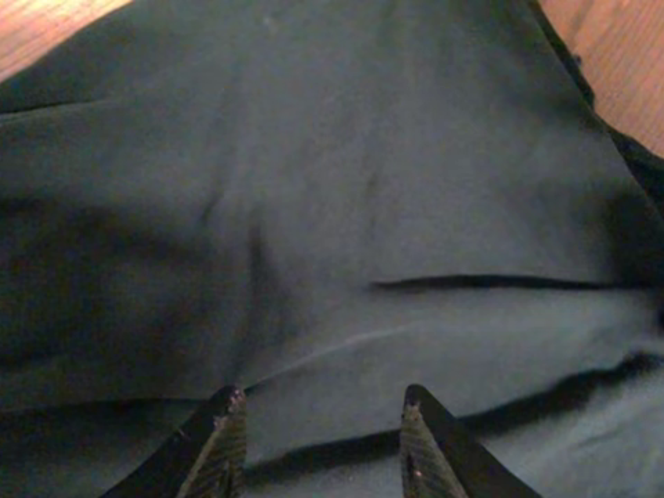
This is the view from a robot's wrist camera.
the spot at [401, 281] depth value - 0.194 meters
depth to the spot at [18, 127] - 0.170 meters
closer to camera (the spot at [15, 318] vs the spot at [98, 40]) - the spot at [15, 318]
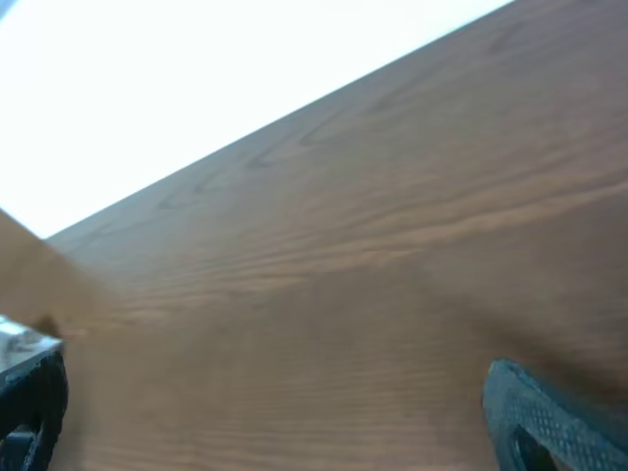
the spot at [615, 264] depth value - 0.253 meters
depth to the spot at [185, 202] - 0.645 meters
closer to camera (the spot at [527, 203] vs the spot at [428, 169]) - the spot at [527, 203]
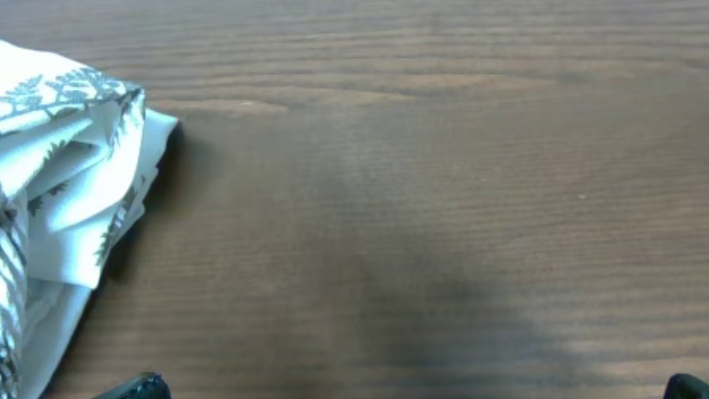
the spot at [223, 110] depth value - 0.307 meters
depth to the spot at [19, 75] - 0.178 meters
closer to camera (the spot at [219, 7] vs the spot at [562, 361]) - the spot at [562, 361]
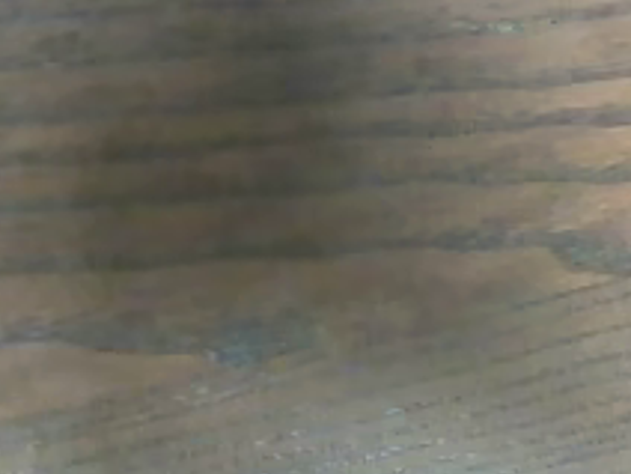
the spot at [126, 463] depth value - 0.204 meters
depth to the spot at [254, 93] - 0.223 meters
